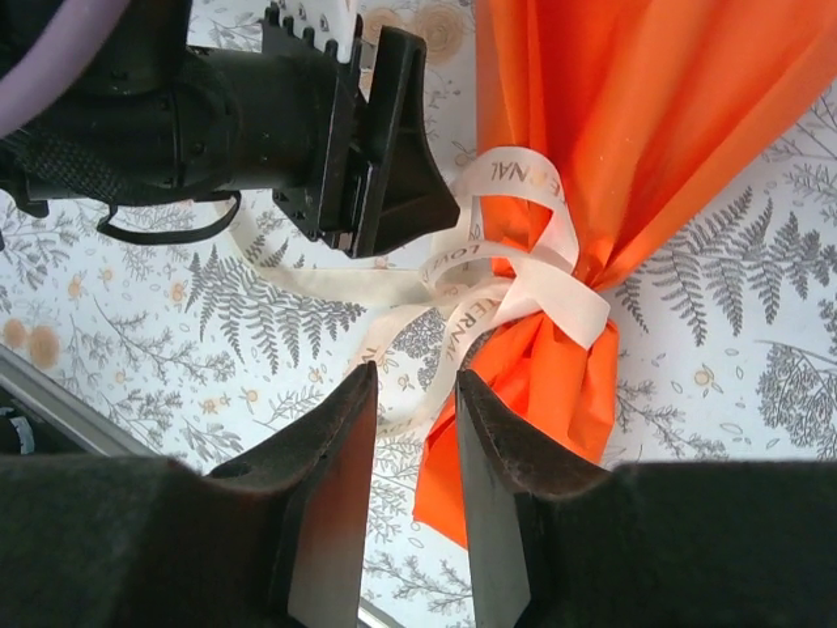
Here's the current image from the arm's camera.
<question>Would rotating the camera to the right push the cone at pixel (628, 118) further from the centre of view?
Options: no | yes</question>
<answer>no</answer>
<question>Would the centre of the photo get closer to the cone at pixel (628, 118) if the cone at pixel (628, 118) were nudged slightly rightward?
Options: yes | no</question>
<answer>no</answer>
